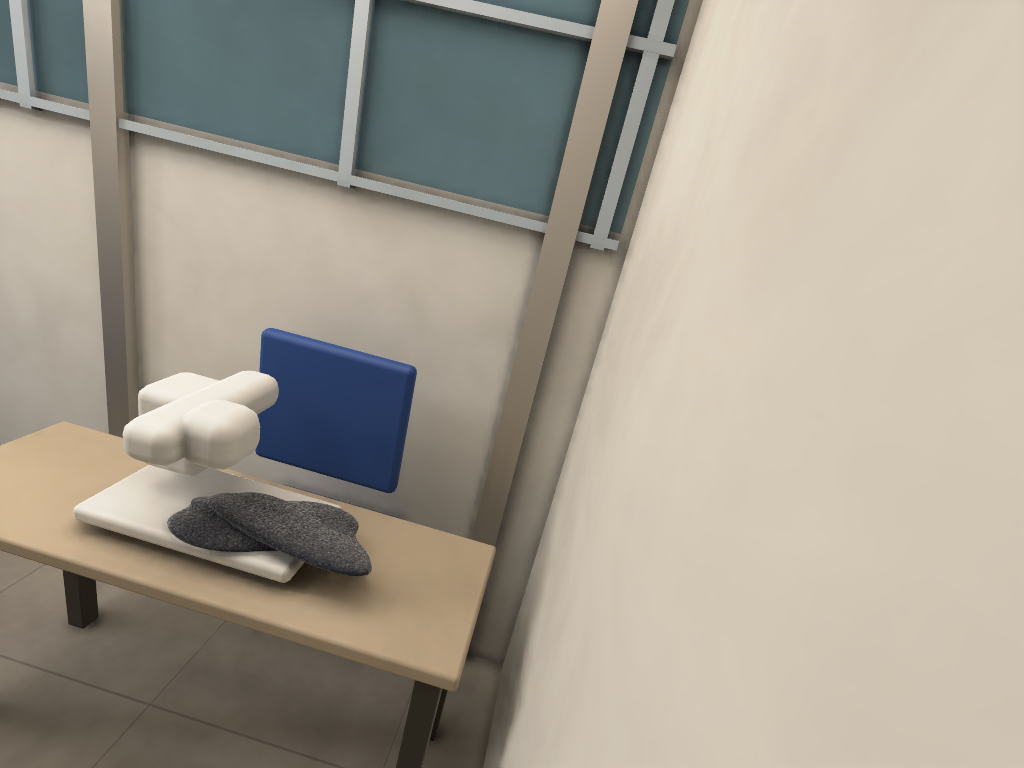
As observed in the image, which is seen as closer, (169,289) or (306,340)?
(306,340)

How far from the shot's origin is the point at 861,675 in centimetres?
15.5

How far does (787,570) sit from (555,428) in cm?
128.5

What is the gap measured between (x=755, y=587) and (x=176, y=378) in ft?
4.17

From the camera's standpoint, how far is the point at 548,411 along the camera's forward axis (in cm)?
147.9

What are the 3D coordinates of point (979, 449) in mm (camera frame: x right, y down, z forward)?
(128, 18, 135)

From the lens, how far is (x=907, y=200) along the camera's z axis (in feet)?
0.64

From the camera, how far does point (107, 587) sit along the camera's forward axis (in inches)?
68.64

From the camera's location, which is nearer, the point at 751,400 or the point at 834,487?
the point at 834,487

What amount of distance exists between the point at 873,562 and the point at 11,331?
2373 millimetres

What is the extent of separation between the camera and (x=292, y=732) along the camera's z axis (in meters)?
1.45

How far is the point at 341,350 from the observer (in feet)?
4.34

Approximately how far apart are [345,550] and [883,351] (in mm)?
1088

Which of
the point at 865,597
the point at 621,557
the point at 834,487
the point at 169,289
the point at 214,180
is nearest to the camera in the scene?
the point at 865,597

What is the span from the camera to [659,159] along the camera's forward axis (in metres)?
1.13

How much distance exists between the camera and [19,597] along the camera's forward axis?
1.64 metres

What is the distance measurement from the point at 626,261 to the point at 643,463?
858 millimetres

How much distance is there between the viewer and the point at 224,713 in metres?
1.45

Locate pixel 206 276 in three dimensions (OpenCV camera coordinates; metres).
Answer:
(-0.930, -0.327, 1.505)

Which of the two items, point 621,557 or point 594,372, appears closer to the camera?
point 621,557

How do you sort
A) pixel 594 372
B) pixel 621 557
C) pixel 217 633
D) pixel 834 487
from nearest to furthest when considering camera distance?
1. pixel 834 487
2. pixel 621 557
3. pixel 594 372
4. pixel 217 633

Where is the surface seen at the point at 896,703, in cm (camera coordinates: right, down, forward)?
(10.9, 9.0, 14.0)

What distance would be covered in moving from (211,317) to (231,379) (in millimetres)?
505
